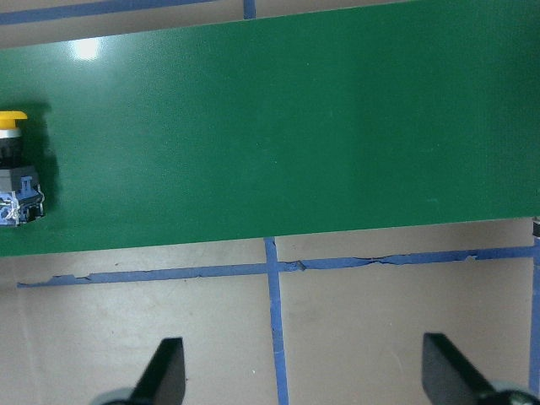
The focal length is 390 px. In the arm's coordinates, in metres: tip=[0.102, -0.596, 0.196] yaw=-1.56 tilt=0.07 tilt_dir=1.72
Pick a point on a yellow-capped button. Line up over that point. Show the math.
Yellow-capped button: at (8, 117)
Spot straight below the gripper: (300, 244)
Offset right in the picture ≈ -0.200 m
Offset up in the picture ≈ 0.108 m
Picture right, in the arm's axes = (cos(yaw), sin(yaw)) = (cos(-1.56), sin(-1.56)) = (0.011, -1.000)
Picture up, in the arm's axes = (-sin(yaw), cos(yaw)) = (1.000, 0.011)
Move = offset right × picture right + offset up × picture up = -0.200 × (0.011, -1.000) + 0.108 × (1.000, 0.011) = (0.106, 0.201) m
New position = tip + move = (0.102, -0.596) + (0.106, 0.201) = (0.208, -0.395) m
Length of the move = √(0.106² + 0.201²) = 0.227 m
Lined up already (within 0.02 m)? 0.227 ≥ 0.02, so no
